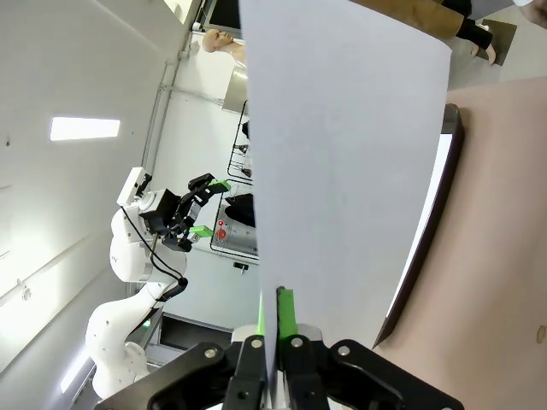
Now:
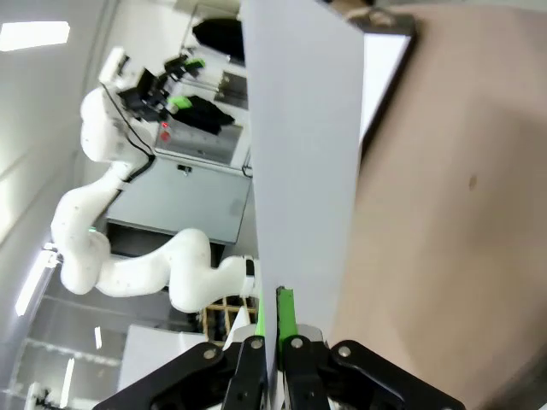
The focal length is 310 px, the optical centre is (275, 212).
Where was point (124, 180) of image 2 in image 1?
[156, 299]
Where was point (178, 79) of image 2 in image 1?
[202, 201]
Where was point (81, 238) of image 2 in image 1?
[114, 351]
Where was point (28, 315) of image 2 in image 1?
[70, 397]
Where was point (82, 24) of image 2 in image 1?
[135, 119]
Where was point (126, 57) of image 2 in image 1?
[148, 176]
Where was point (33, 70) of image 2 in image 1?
[85, 162]
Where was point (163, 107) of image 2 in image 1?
[183, 235]
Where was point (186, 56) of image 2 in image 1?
[213, 176]
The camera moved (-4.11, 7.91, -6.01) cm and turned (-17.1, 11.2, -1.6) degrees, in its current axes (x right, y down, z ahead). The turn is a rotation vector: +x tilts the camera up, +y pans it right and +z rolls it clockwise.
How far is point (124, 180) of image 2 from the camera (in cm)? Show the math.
Match in image 1: (156, 299)
Lens distortion: too large to triangulate
Depth by eye ≈ 73.2 cm
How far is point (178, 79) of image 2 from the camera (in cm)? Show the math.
Match in image 1: (202, 201)
Lens distortion: too large to triangulate
Depth by eye ≈ 54.9 cm
